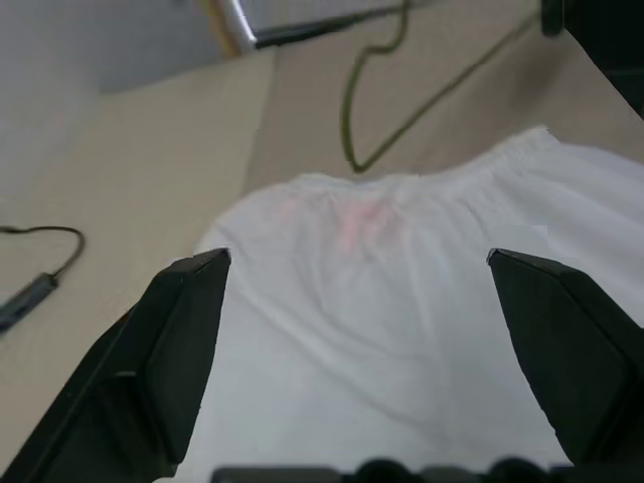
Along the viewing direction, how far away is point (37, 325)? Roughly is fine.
44 centimeters
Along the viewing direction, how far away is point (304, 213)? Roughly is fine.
39 centimeters
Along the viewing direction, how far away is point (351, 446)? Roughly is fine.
24 centimeters
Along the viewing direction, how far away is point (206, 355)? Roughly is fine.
9 centimeters
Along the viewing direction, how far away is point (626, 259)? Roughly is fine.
27 centimeters
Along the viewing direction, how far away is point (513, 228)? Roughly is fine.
31 centimeters
